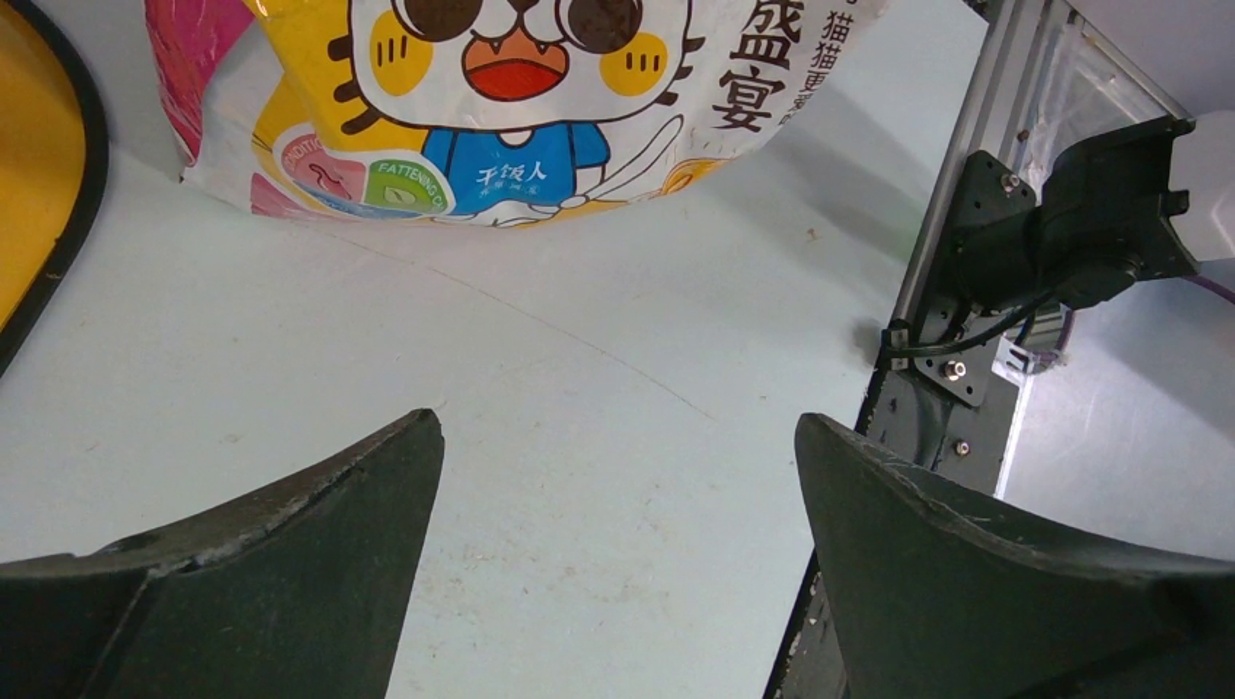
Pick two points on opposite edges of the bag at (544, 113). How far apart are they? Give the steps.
True span ≈ 24.7 cm
Endpoints: (168, 113), (792, 113)
Span in the image = 792 − 168 = 624 px
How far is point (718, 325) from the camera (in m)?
0.396
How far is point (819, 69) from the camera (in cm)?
23.4
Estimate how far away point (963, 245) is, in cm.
45.1
